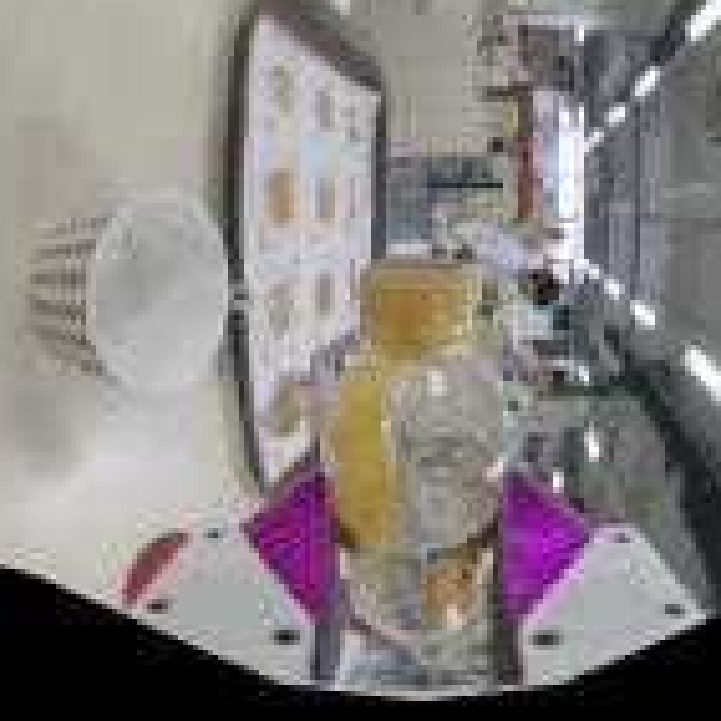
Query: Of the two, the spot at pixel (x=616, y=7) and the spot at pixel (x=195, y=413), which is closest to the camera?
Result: the spot at pixel (x=195, y=413)
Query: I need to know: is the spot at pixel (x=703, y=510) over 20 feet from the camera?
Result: no
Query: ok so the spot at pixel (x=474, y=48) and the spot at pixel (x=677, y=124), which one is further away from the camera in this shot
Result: the spot at pixel (x=677, y=124)
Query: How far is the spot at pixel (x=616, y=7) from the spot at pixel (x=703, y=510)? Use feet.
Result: 21.4 feet
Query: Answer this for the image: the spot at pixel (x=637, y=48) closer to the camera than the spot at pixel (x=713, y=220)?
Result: no
